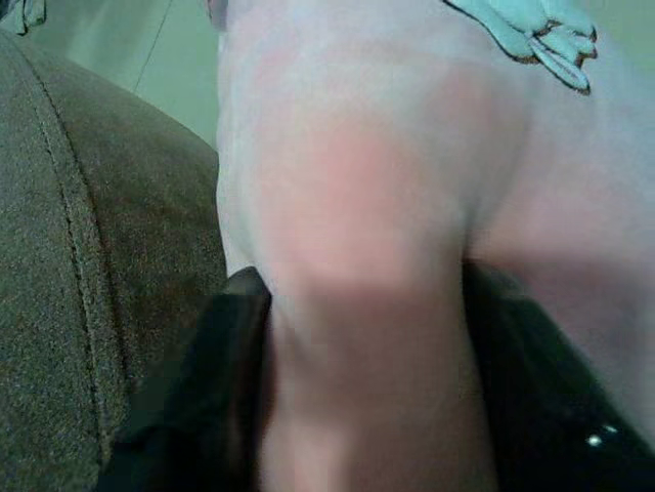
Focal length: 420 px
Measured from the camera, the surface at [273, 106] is 3.8 inches away.
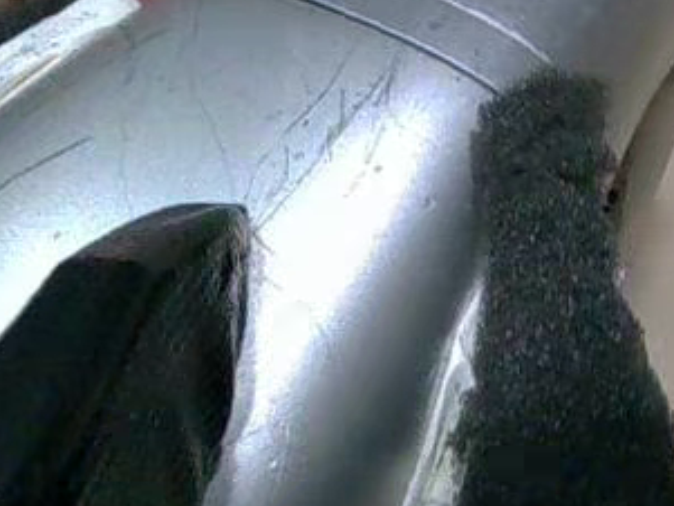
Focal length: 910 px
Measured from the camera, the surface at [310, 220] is 4.9 inches away.
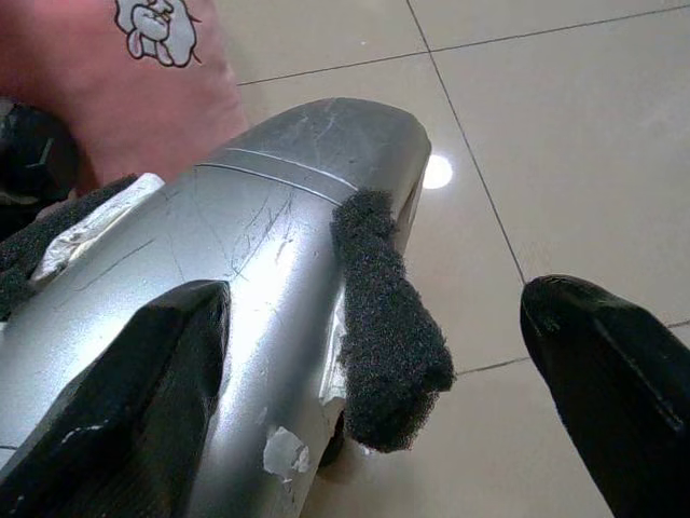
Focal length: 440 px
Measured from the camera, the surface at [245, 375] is 4.0 inches away.
